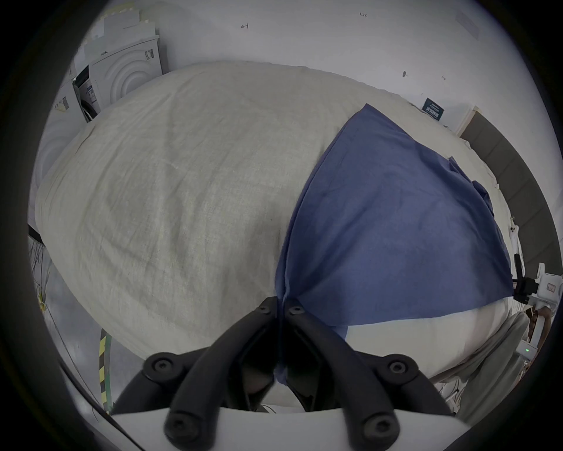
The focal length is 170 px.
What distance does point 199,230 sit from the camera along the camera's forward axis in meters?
0.132

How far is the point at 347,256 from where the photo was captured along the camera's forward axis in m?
0.152

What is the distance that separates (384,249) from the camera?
160 mm

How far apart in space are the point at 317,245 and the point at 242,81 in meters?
0.470

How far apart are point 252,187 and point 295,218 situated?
0.051 m

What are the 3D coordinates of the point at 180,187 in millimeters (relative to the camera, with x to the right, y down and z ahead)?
(-106, -40, 150)

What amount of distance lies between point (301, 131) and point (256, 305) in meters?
0.228

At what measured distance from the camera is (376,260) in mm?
153

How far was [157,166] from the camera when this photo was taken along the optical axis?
0.534ft

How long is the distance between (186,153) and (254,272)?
0.170m

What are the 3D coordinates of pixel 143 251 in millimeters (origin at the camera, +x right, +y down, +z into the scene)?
(-125, 23, 116)

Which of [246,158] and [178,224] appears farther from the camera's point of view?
[246,158]

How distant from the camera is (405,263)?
156 millimetres

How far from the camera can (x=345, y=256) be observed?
0.152 meters

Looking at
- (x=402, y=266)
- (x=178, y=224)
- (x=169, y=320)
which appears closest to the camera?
(x=169, y=320)

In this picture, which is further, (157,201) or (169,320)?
(157,201)

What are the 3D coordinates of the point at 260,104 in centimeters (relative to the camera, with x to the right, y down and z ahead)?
(-3.9, -22.4, 25.2)

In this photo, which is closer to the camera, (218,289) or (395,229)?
(218,289)

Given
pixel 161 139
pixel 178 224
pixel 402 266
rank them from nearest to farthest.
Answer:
pixel 178 224 → pixel 402 266 → pixel 161 139

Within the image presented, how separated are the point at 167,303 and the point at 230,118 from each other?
263 millimetres

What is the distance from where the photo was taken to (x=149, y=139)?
7.49 inches

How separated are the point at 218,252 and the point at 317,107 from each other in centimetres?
31.3

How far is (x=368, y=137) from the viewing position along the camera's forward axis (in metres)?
0.252
